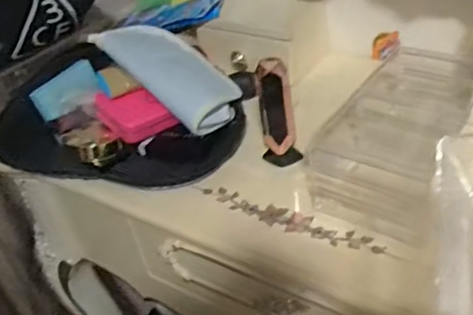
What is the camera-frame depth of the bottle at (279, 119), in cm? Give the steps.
Edges: (265, 58), (286, 167)
Physical size parallel to the image plane ≈ 13.5 cm
Size in the image = sqrt((286 - 265)^2 + (167 - 58)^2) = 111 px
Focal length ≈ 540 px
Depth = focal length * physical size / size in the image = 540 * 13.5 / 111 = 65.7 cm
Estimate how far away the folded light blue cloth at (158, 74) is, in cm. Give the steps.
Edges: (123, 26), (229, 122)
Physical size parallel to the image plane ≈ 19.4 cm
Size in the image = sqrt((229 - 123)^2 + (122 - 26)^2) = 143 px
Depth = focal length * physical size / size in the image = 540 * 19.4 / 143 = 73.3 cm
